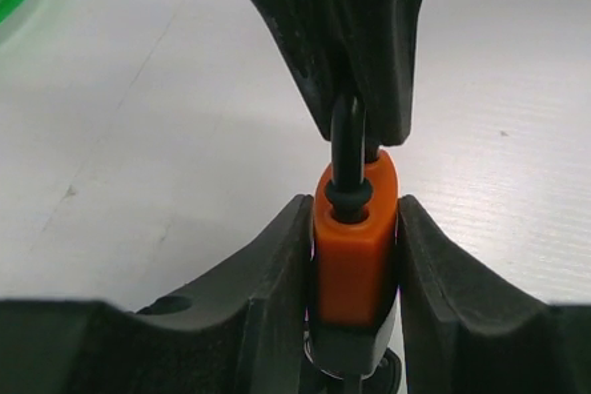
how far is the hand from the orange padlock near 354,248 at the finger tips
[1] 2.8 inches
[2] 0.8 inches
[3] 1.5 inches
[4] 0.4 inches
=> 3
